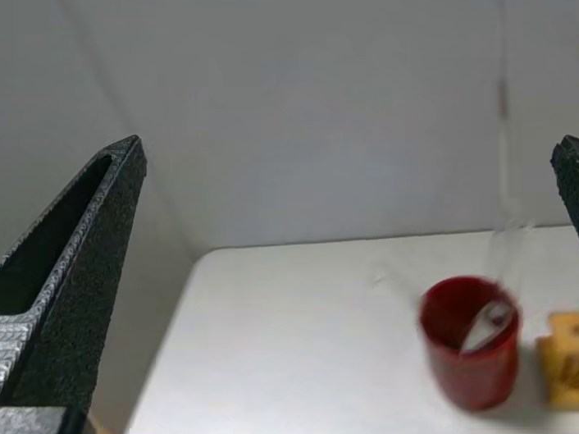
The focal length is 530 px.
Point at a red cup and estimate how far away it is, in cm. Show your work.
Position in the image: (475, 374)
Opposite edges: (469, 276), (469, 409)
Size in the image = 409 - 276 = 133 px
True size ≈ 11.1 cm
Depth = focal length * true size / size in the image = 530 * 11.1 / 133 = 44.2 cm
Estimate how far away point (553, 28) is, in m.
0.460
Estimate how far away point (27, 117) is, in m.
0.623
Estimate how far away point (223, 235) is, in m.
0.700
